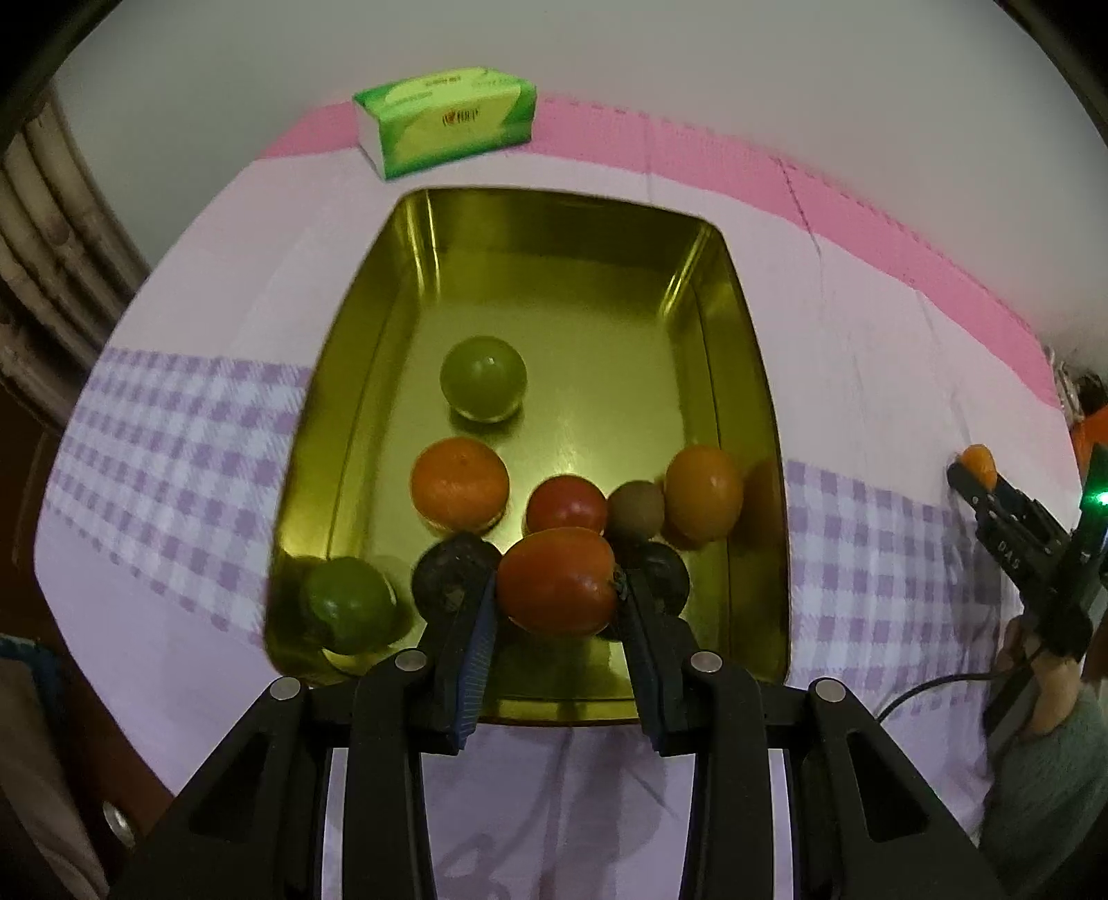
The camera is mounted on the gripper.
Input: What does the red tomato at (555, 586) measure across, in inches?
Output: 1.1 in
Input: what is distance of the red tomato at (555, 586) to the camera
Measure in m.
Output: 0.100 m
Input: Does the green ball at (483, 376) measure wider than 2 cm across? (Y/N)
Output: Y
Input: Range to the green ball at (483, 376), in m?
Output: 0.165 m
